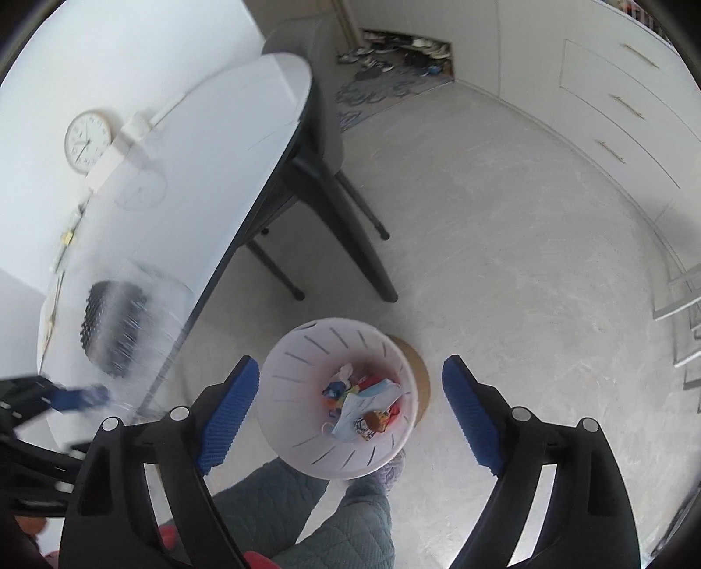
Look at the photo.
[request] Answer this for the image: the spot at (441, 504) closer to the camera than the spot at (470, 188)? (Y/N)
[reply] Y
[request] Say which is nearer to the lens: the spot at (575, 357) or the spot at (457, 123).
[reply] The spot at (575, 357)
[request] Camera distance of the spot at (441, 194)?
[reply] 1.070 m
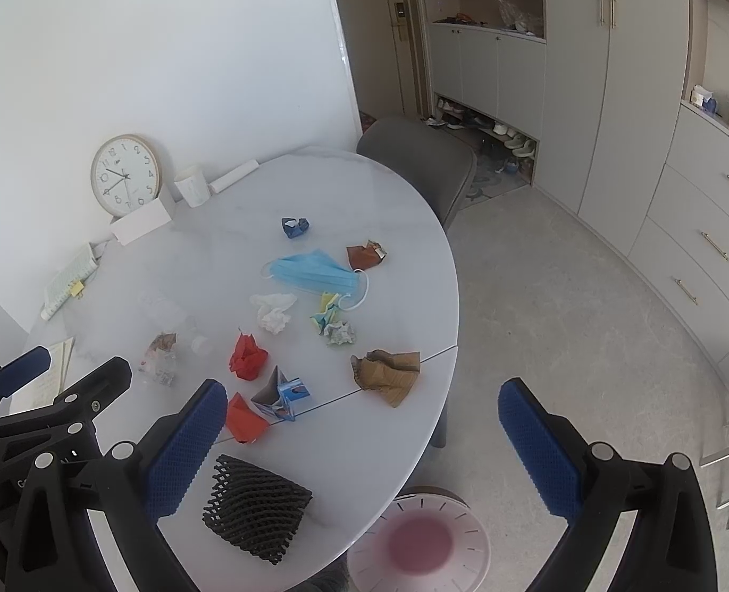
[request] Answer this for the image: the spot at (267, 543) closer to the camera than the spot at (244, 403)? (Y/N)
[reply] Y
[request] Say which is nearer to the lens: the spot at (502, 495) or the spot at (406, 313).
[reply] The spot at (406, 313)
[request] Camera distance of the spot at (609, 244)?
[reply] 1.423 m
